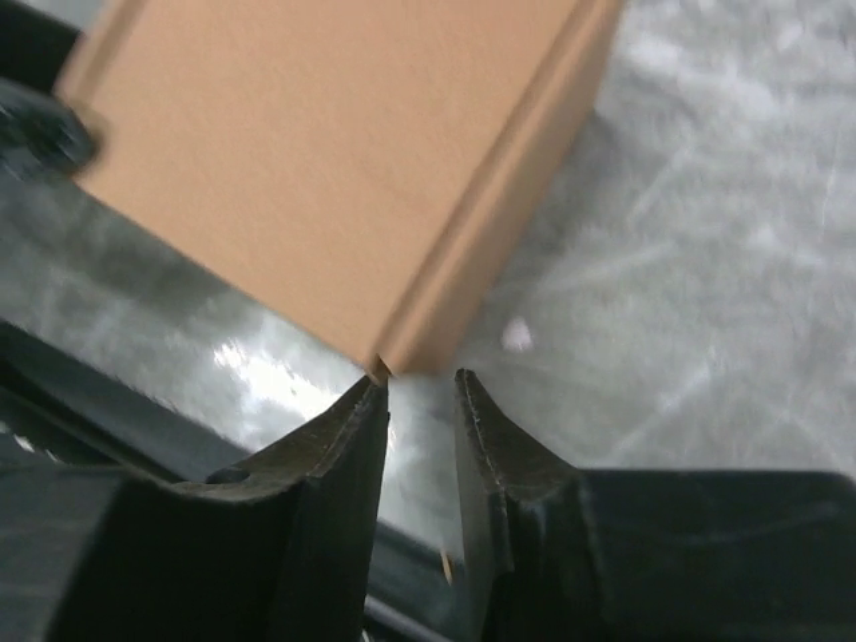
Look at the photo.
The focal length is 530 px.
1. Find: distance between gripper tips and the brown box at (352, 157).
about 6.5 cm
